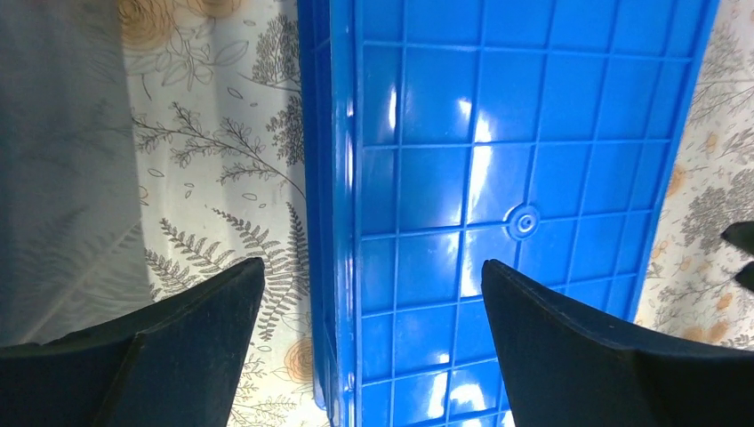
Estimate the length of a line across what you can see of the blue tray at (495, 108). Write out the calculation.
True size ≈ 20.4 cm
Opposite edges: (308, 213), (658, 213)
Size in pixels = 658 − 308 = 350 px
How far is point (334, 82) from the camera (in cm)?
14.0
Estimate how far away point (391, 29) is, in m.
0.143
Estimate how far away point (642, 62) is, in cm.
18.1
